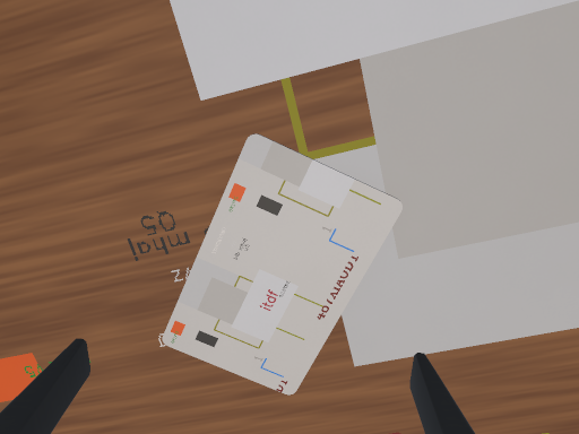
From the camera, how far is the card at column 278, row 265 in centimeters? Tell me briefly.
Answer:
15.4 centimeters.
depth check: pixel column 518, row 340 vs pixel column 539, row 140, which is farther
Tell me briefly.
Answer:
Pixel column 518, row 340 is farther.
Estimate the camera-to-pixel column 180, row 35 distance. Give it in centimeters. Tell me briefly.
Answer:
The camera is 13.1 centimeters from pixel column 180, row 35.
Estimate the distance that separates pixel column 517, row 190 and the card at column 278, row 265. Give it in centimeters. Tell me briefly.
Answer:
The distance is about 8.0 centimeters.
